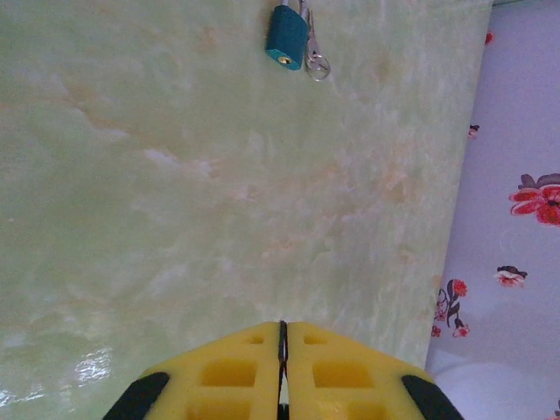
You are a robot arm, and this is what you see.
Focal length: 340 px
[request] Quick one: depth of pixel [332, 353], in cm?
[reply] 7.1 cm.
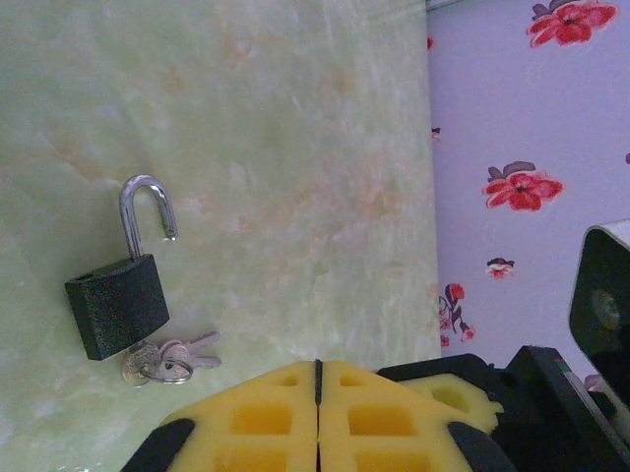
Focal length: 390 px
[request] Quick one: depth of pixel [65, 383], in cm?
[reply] 12.8 cm.
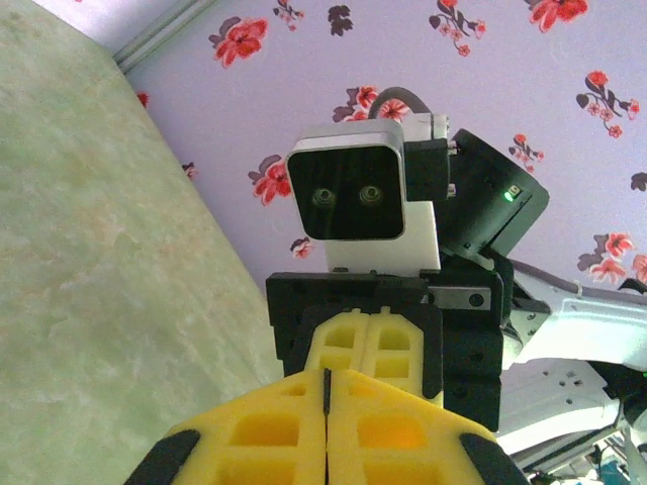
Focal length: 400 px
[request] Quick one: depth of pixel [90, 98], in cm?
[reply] 56.2 cm.
